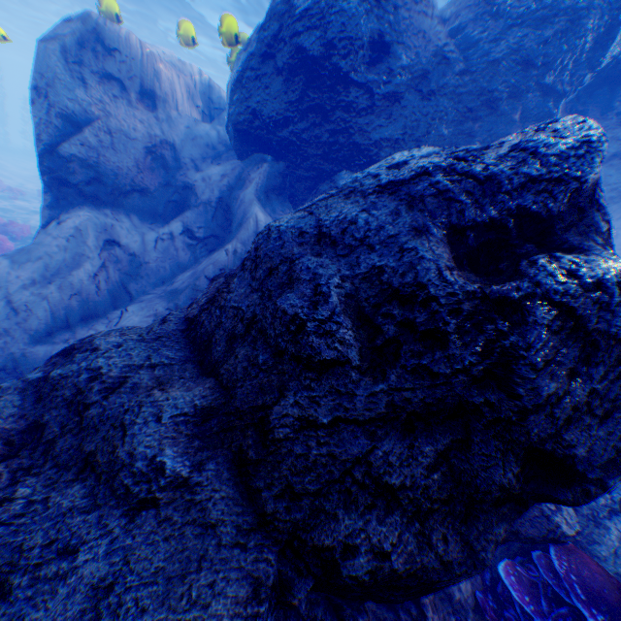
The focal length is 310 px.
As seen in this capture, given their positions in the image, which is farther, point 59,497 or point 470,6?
point 470,6

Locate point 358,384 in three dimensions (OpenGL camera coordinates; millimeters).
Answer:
(260, -401, -1678)

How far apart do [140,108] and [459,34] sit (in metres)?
6.78

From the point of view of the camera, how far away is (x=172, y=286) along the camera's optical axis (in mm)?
6637

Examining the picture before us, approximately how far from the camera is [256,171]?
22.7ft

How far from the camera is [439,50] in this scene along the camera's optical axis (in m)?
5.52

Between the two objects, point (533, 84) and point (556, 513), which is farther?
point (533, 84)

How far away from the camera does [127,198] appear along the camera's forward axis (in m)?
7.13

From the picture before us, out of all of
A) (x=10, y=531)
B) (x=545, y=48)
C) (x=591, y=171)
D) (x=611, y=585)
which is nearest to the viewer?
(x=10, y=531)

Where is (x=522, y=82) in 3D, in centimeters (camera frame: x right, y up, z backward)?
(389, 417, -570)

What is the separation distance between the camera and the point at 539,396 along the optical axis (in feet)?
4.81

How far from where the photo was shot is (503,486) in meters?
1.53

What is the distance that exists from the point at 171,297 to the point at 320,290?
5019mm

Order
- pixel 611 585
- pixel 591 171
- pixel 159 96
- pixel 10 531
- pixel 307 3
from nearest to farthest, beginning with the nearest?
pixel 10 531 < pixel 591 171 < pixel 611 585 < pixel 307 3 < pixel 159 96

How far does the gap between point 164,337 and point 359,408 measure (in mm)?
1740

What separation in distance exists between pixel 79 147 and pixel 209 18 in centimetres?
2074

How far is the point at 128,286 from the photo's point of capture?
267 inches

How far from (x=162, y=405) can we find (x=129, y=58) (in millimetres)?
8259

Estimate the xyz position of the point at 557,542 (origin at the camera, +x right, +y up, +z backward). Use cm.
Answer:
(205, -193, -258)

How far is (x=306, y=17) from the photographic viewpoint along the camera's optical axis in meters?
5.11

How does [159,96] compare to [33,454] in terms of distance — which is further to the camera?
[159,96]

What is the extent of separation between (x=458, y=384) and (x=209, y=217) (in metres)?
7.27

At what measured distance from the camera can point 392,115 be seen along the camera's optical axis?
573 centimetres
